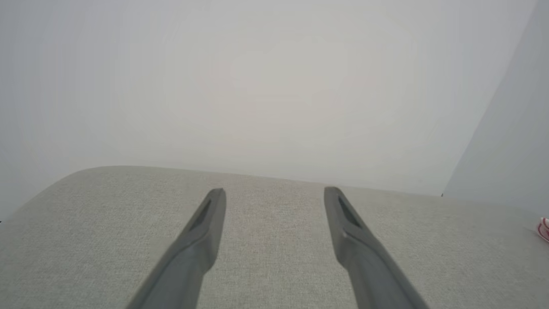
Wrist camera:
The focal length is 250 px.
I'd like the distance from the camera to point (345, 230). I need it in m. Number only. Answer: 0.08
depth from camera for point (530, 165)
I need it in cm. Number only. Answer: 74
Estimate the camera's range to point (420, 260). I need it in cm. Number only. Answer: 32
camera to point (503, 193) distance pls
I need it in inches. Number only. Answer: 31
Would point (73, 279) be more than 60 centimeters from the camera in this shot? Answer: nope
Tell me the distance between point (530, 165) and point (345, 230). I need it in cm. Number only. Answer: 104
